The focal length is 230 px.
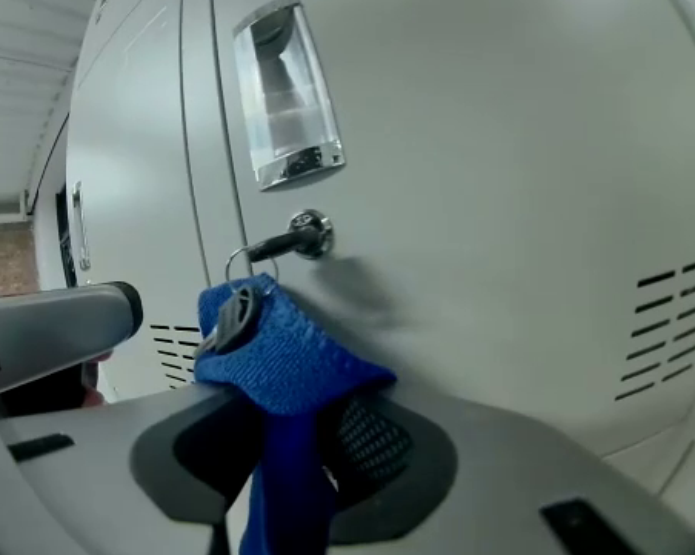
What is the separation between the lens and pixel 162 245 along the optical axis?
12.0 centimetres

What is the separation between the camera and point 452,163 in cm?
7.8

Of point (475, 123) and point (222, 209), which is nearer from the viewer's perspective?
point (475, 123)

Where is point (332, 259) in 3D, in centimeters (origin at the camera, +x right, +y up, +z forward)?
(-0.6, 0.8, 9.6)

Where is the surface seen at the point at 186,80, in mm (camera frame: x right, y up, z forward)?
(-93, 124, 93)

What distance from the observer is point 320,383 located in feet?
0.26

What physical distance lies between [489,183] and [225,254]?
121 millimetres

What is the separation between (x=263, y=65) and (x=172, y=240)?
11.3 cm

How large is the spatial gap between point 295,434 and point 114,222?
0.21m

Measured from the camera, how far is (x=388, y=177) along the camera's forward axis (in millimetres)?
84

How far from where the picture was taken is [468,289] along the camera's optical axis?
3.39 inches

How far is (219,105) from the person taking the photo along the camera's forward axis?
92mm

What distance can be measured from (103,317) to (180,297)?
0.248 ft

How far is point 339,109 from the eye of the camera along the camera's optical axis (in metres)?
0.08

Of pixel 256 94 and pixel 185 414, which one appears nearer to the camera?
pixel 185 414

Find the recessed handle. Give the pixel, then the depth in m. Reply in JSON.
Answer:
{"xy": [286, 97], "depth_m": 0.085}

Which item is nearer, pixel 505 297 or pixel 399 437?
pixel 399 437

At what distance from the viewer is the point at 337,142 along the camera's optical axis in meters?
0.09
